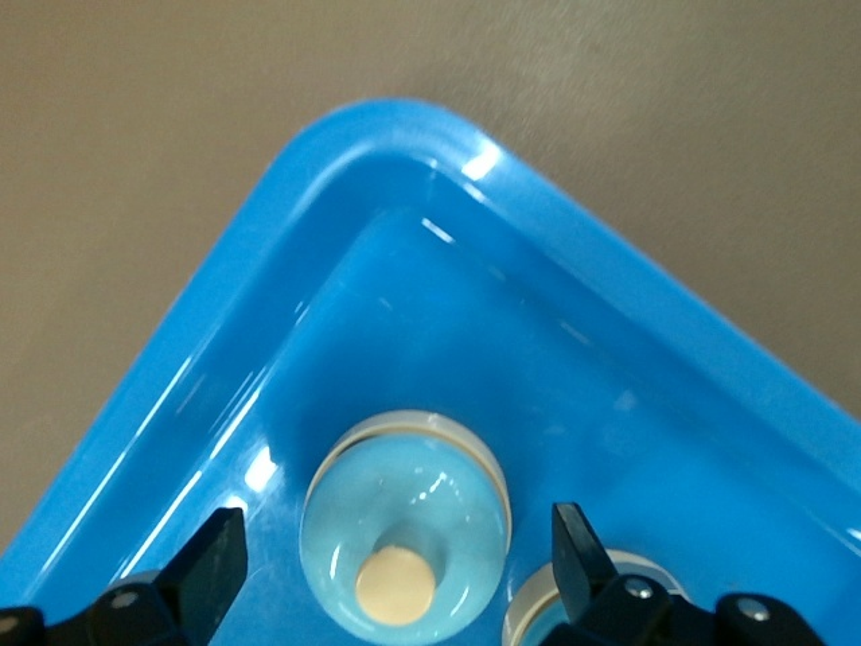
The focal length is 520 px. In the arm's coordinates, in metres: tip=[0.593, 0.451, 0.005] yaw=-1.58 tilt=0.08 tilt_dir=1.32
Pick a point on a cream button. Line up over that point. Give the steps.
Cream button: pixel (396, 586)
Where the gripper would land: (398, 514)
Offset right in the picture ≈ 0.003 m
Offset up in the picture ≈ -0.004 m
Picture right, in the arm's axes = (cos(yaw), sin(yaw)) = (cos(-1.58), sin(-1.58)) = (-0.009, -1.000)
Picture up, in the arm's axes = (-sin(yaw), cos(yaw)) = (1.000, -0.009)
Move = offset right × picture right + offset up × picture up = 0.003 × (-0.009, -1.000) + (-0.004) × (1.000, -0.009) = (-0.004, -0.003) m
Target = tip + move = (0.593, 0.451) + (-0.004, -0.003) = (0.589, 0.448) m
Distance to move = √((-0.004)² + (-0.003)²) = 0.005 m
Already lined up (within 0.02 m)? 0.005 < 0.02, so yes
